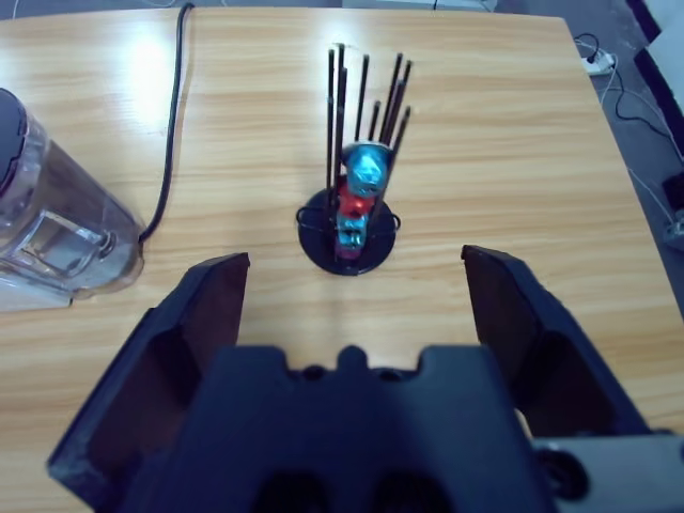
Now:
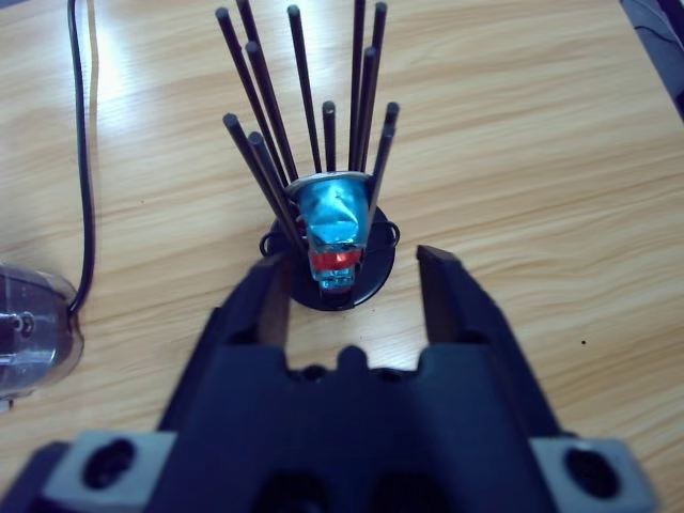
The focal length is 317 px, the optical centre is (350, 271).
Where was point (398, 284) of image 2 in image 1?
[391, 265]
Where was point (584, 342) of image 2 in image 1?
hidden
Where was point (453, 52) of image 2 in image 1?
[459, 107]
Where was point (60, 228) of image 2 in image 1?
[140, 178]
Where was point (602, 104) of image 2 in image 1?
[568, 161]
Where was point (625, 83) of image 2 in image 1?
[590, 149]
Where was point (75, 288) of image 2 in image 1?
[146, 224]
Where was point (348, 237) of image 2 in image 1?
[374, 180]
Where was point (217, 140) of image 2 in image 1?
[271, 138]
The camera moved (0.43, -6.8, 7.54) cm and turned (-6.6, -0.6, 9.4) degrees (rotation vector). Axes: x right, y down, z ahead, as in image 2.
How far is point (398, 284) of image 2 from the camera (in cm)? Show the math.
Same point in image 1: (391, 265)
Lens distortion: small
With the camera's turn undone = (391, 265) rotated by (6.6, 0.6, -9.4) degrees = (390, 221)
Shift in y = 221 - 284 = -63 px
Pixels from centre = 221 - 271 = -50 px
Depth = (focal length · move down - pixels from centre · move ahead) / shift = (317 · (-6.8) - (-50) · 7.54) / (-63) = (-2155.6 - (-377)) / (-63) = -1778.6 / (-63) = 28.2 cm
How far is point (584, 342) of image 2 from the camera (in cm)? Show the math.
Same point in image 1: hidden, so can't triangulate
Estimated depth ≈ 27.8 cm
